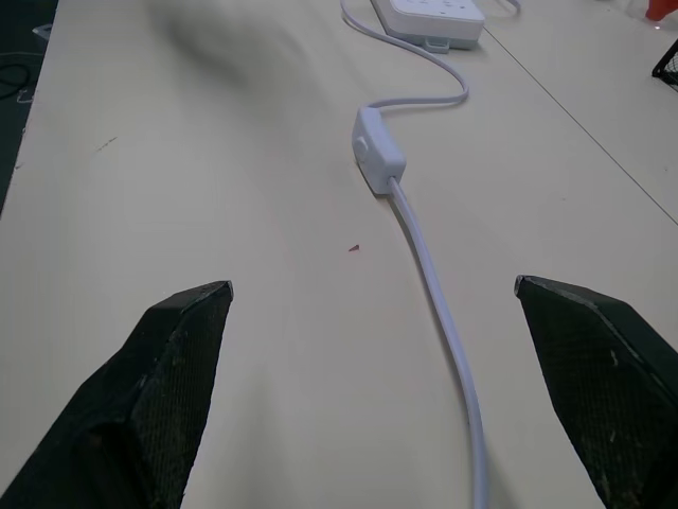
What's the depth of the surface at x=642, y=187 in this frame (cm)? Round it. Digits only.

30

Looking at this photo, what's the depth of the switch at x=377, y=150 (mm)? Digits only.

228

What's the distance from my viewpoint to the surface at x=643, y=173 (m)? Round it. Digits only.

0.31

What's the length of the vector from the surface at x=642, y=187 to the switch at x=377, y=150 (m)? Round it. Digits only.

0.22

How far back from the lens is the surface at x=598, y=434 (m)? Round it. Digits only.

0.07

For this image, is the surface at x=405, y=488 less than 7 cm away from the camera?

No.

